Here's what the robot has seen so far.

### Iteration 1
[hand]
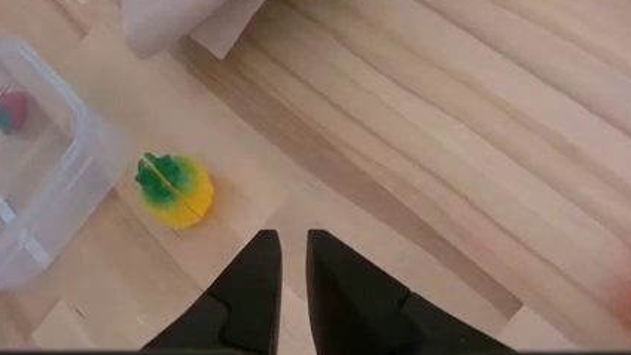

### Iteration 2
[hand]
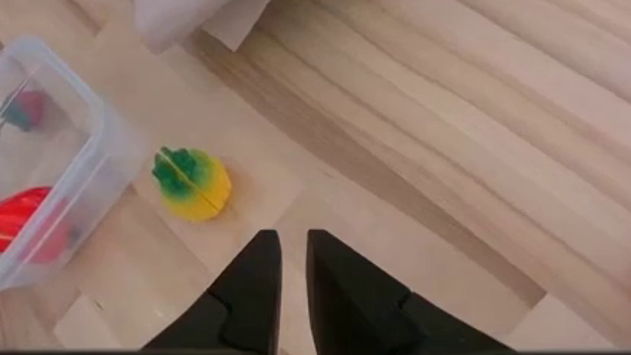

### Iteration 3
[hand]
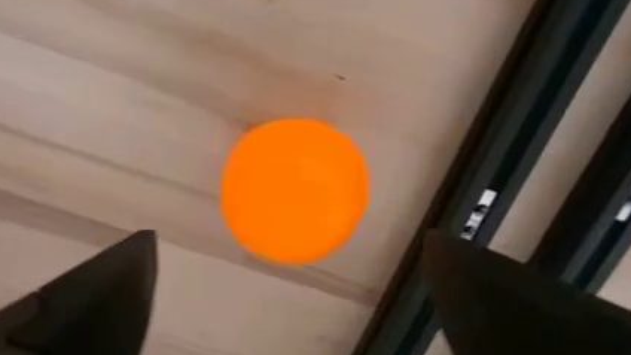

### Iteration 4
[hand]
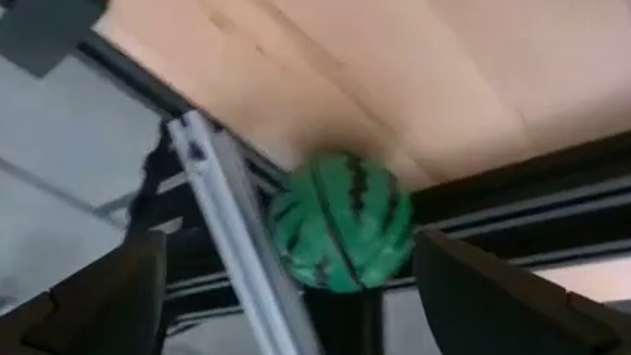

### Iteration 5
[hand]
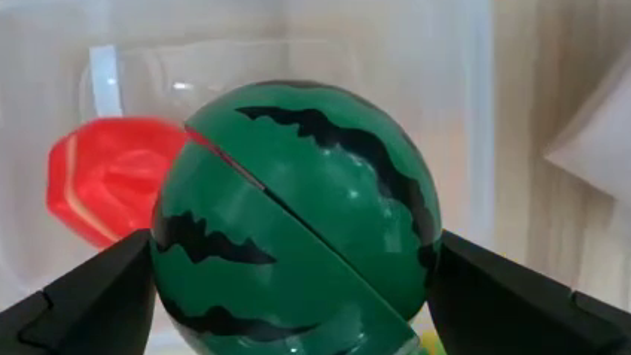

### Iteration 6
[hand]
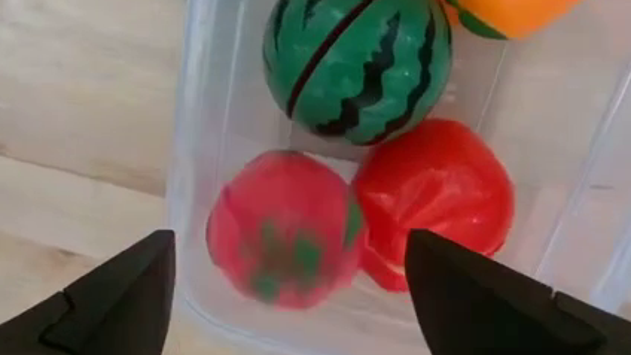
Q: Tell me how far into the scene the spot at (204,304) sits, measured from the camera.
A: Approximately 9.7 inches.
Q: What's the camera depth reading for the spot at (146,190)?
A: Approximately 9.0 inches.
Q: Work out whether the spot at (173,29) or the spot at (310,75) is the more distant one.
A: The spot at (173,29).
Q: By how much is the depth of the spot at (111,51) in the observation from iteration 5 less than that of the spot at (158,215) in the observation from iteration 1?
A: 4.4 inches.
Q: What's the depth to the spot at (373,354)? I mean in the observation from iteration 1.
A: Approximately 2.7 inches.
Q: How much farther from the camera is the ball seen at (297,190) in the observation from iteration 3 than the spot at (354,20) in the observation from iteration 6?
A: 1.5 inches.
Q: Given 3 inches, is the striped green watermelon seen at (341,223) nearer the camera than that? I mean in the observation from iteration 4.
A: No.
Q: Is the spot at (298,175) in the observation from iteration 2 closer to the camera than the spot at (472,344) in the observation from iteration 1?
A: No.
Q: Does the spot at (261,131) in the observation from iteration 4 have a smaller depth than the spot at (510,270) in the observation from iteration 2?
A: Yes.
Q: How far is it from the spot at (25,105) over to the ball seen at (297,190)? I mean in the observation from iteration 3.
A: Approximately 4.5 inches.
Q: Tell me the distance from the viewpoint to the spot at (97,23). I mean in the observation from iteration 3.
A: Approximately 6.8 inches.
